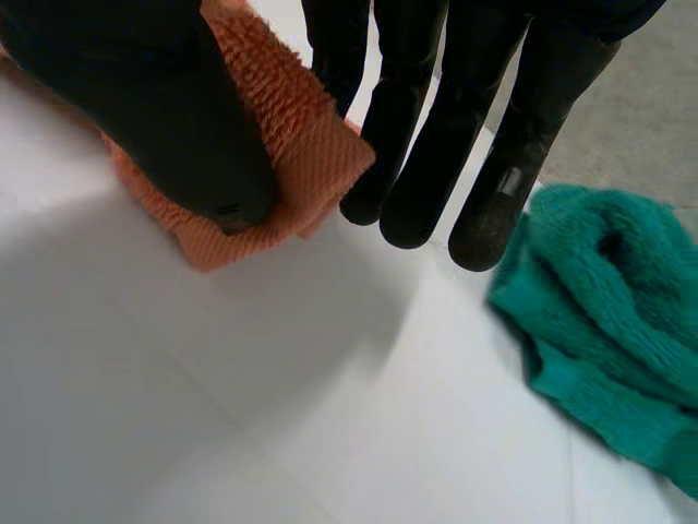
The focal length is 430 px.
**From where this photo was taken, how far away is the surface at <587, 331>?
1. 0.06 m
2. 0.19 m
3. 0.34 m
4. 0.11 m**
2

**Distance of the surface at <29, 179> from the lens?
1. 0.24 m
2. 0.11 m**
2

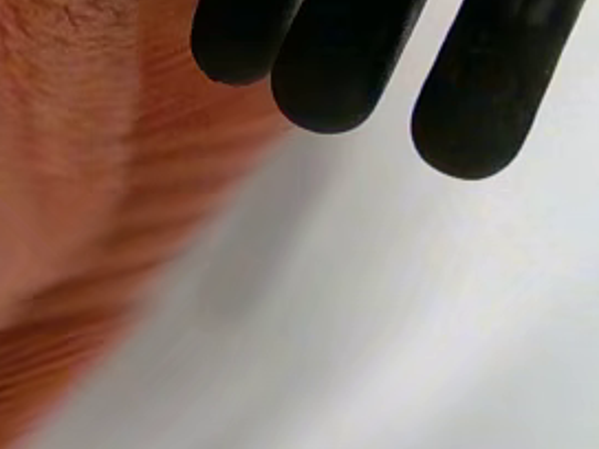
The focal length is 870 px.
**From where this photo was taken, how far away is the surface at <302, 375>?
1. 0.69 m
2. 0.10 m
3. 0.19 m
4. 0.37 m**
3

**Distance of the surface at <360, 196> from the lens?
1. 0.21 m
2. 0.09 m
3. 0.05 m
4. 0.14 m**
1

